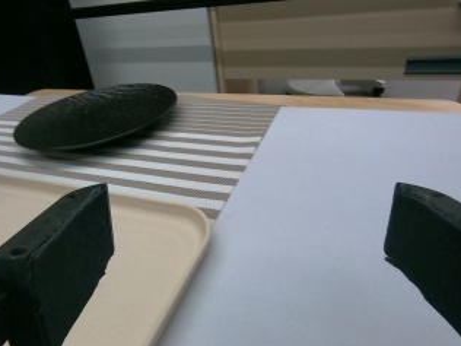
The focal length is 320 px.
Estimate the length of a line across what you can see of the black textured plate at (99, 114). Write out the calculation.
Actual size ≈ 19.9 cm
Edges: (14, 139), (175, 96)
Apparent size = √((175 − 14)² + (139 − 96)²) = 167 px
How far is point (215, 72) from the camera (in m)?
1.508
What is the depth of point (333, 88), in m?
1.834
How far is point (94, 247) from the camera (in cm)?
8.3
